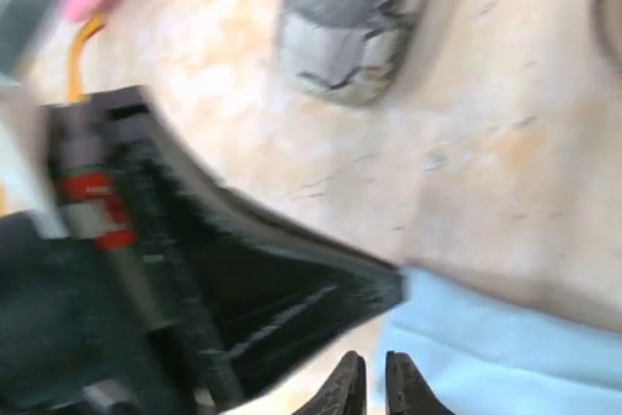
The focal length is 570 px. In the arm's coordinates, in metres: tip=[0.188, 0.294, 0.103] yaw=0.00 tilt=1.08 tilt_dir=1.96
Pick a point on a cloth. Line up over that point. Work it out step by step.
Cloth: pixel (554, 389)
Going straight down, the gripper lands at: (517, 353)
Offset right in the image: about 0.014 m
Offset up in the image: about -0.013 m
Image right, in the arm's axes = (cos(yaw), sin(yaw)) = (cos(0.00), sin(0.00)) = (1.000, 0.000)
Image up, in the arm's axes = (-sin(yaw), cos(yaw)) = (0.000, 1.000)
Move = offset right * image right + offset up * image up = 0.014 * (1.000, 0.000) + (-0.013) * (0.000, 1.000) = (0.014, -0.013) m
Target = tip + move = (0.188, 0.294) + (0.014, -0.013) = (0.202, 0.281) m
Length of the move = sqrt(0.014^2 + (-0.013)^2) = 0.019 m
Already lined up (within 0.02 m)? 0.019 < 0.02, so yes
